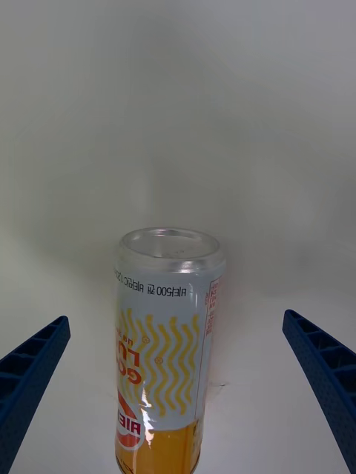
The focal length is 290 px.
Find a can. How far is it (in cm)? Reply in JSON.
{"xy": [167, 347], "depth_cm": 12.7}
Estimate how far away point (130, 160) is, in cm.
15.9
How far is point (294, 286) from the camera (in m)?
0.156
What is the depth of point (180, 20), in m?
0.134
